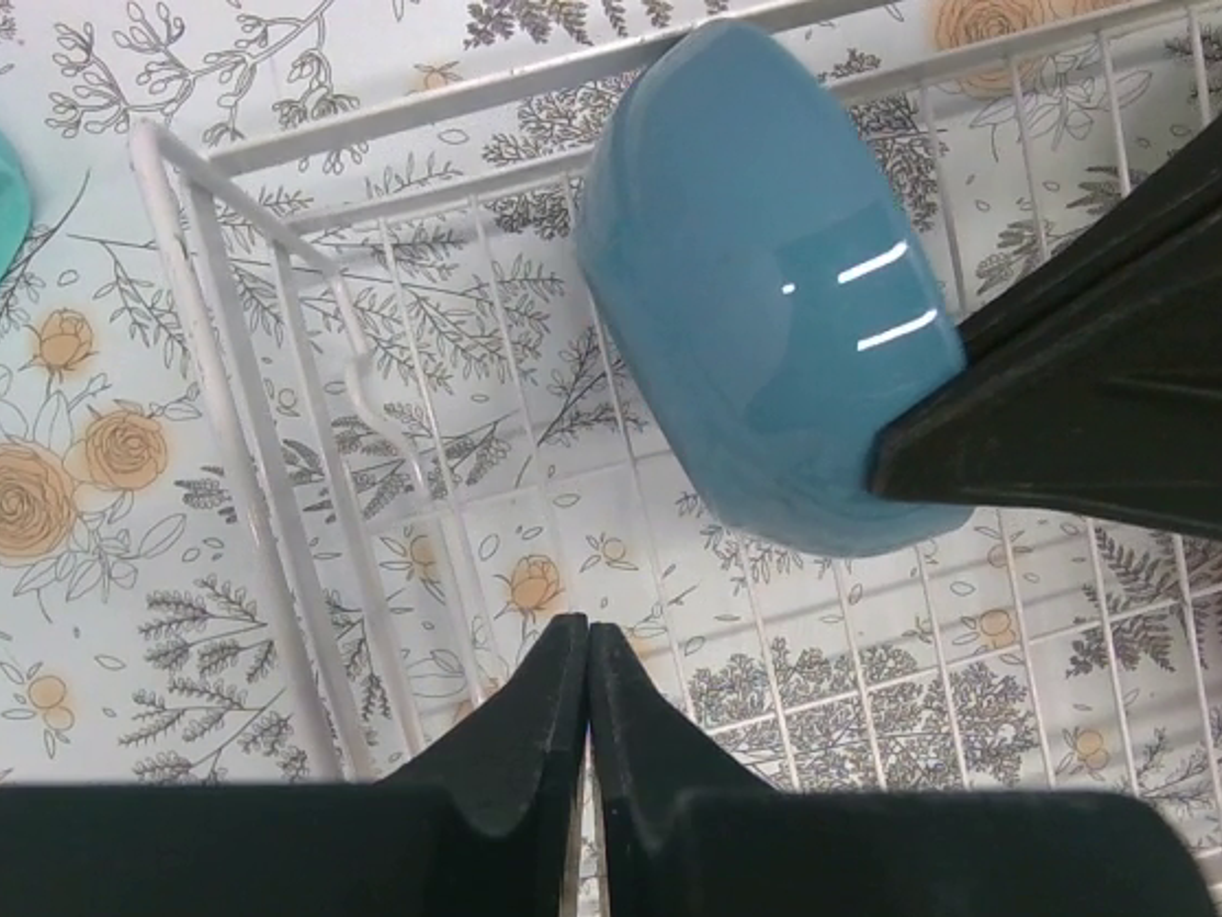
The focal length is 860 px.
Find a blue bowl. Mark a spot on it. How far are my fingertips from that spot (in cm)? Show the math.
Where the fingertips would meet: at (586, 638), depth ≈ 14.9 cm
Blue bowl: at (766, 290), depth ≈ 13.7 cm
Ahead = object depth − fingertip depth = 13.7 − 14.9 = -1.2 cm
Right of the fingertips ≈ 2.9 cm
Down from the fingertips ≈ -5.7 cm
Total distance = √(ahead² + right² + down²) = √((-1.2)² + 2.9² + (-5.7)²) = 6.5 cm
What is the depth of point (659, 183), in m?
0.149
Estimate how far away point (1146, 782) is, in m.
0.317
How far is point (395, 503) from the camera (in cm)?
29.0
